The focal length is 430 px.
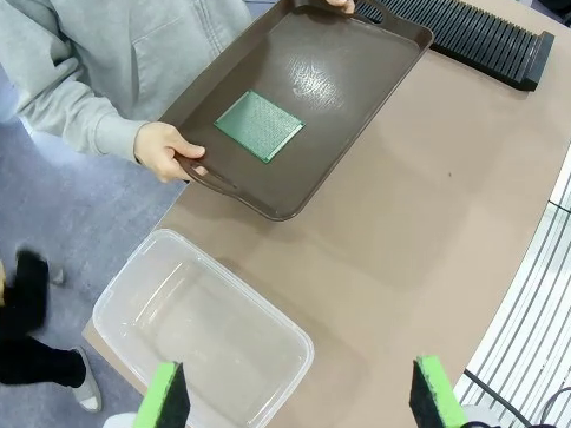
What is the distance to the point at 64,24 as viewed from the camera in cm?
55.6

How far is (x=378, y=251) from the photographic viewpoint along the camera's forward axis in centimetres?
69.8

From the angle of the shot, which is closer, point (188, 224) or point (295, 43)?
point (295, 43)

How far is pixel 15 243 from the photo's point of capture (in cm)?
187.7

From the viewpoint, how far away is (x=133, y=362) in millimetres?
596

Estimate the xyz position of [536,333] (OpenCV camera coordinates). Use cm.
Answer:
(49.6, 23.1, 71.7)

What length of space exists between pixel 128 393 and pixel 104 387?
115 mm

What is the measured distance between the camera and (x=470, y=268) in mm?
662

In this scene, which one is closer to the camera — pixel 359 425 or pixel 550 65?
pixel 359 425

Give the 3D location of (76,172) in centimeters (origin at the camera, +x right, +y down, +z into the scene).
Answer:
(-105.5, -21.8, 196.6)

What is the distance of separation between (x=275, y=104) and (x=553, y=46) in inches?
27.74

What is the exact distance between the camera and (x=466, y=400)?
0.68m

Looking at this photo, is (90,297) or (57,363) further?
(90,297)

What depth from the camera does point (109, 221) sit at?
1822mm

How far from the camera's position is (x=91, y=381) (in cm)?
148.6

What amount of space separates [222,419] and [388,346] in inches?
11.46

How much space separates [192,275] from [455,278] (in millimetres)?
451

